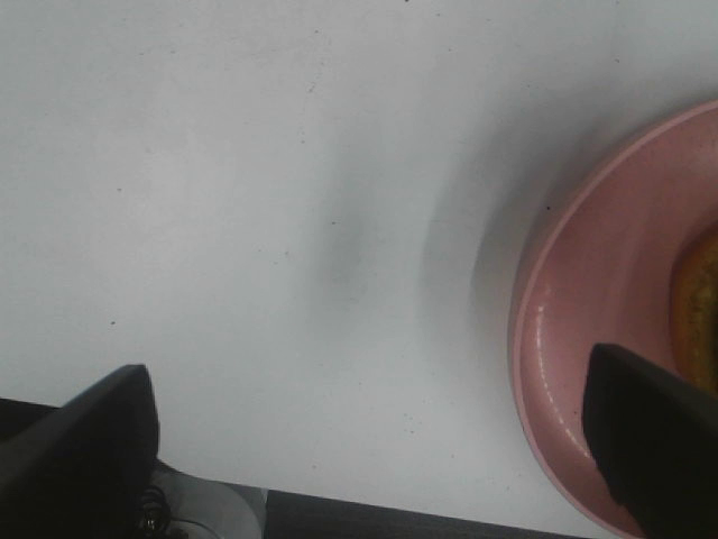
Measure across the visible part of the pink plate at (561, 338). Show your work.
True size ≈ 7.4 cm
Opposite edges: (518, 280), (670, 319)
Size in pixels = √((670 - 518)² + (319 - 280)²) = 157 px
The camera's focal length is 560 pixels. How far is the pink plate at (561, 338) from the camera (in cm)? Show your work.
Depth = focal length × true size / size in pixels = 560 × 7.4 / 157 = 26.4 cm
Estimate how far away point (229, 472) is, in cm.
26.3
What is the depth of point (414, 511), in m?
0.27
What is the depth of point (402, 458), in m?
0.27
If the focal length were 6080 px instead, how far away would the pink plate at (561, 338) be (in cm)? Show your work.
Depth = focal length × true size / size in pixels = 6080 × 7.4 / 157 = 286.6 cm
